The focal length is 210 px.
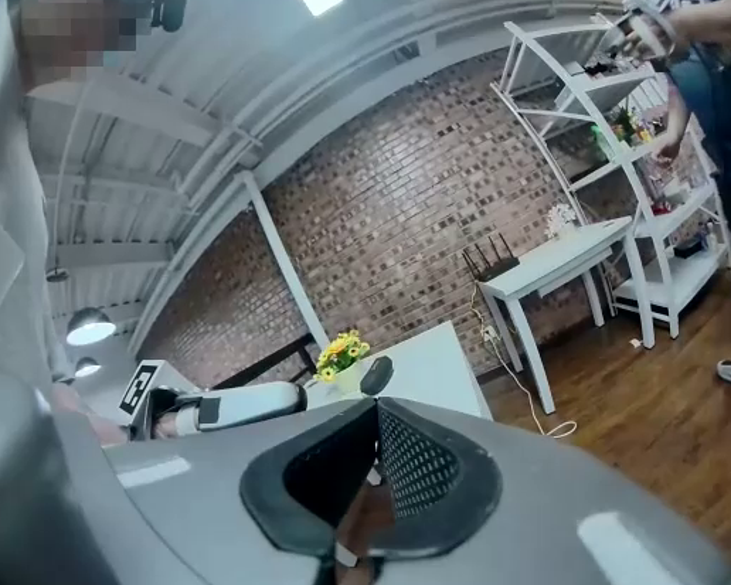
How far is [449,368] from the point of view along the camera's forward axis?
44.7 cm

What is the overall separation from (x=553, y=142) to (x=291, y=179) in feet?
6.43

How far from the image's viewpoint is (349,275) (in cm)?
157.5

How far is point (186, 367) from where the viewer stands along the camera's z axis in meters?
2.42

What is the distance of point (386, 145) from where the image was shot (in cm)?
133.4

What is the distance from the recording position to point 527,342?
2.624 ft

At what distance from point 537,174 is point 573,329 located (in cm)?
110.3

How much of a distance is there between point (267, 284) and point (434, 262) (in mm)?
1377

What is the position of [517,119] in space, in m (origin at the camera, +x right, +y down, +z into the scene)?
(1.036, -1.199, 1.036)

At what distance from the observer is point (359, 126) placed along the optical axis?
1.35 m

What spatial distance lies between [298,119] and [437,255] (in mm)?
1532

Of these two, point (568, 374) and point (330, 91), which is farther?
point (330, 91)

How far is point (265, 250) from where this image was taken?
173.0cm

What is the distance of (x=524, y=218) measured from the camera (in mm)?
1169

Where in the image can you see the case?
(376, 374)

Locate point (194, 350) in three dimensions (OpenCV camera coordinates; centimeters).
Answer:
(-214.0, 72.7, 228.2)

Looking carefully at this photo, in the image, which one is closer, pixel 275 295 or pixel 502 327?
pixel 502 327
